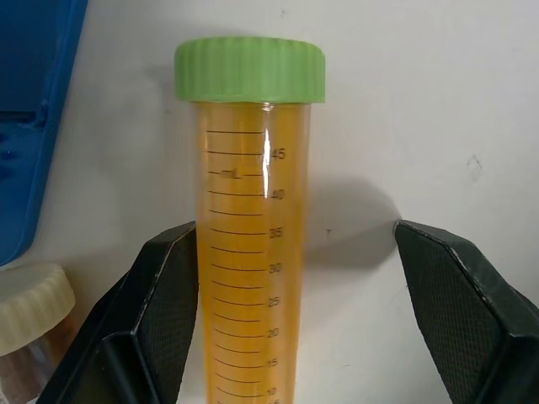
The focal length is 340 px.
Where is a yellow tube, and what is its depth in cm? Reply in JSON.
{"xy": [251, 143], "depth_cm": 7.3}
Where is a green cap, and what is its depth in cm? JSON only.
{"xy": [223, 69], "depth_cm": 6.6}
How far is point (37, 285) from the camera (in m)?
0.102
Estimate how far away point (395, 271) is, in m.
0.107
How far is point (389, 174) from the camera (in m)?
0.098
